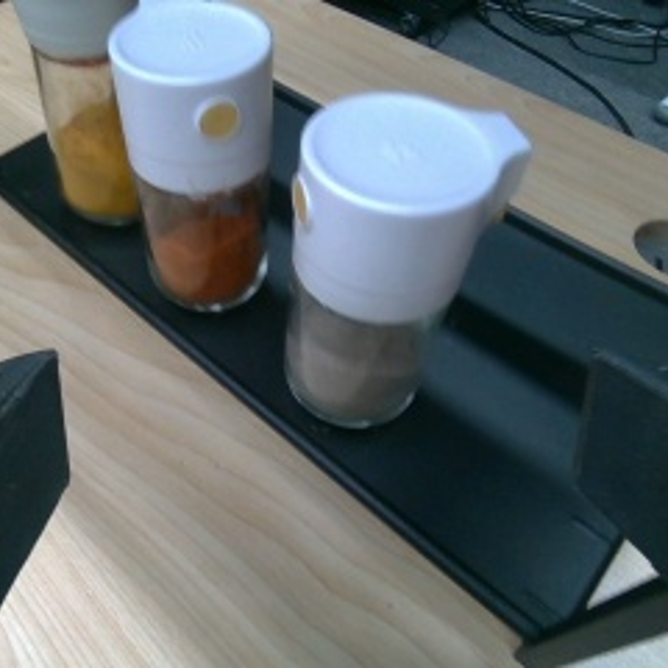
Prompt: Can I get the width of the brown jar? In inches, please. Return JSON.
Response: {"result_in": 2.3}

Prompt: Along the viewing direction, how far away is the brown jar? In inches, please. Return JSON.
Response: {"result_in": 7.0}

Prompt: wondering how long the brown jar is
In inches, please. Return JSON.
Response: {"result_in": 4.9}

